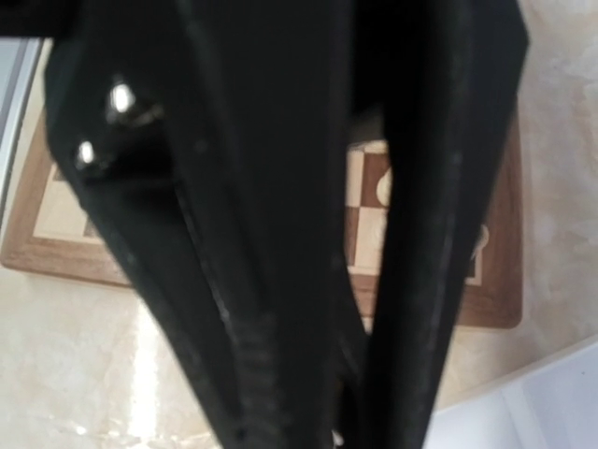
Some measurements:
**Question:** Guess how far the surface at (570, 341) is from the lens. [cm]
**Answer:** 23.3

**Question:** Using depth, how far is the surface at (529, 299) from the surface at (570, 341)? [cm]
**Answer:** 3.3

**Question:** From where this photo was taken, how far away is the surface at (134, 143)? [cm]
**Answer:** 6.5

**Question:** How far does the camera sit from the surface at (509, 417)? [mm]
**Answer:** 224

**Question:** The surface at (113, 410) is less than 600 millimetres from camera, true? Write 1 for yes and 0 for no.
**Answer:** 1

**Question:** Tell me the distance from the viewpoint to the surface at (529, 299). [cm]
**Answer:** 24.2

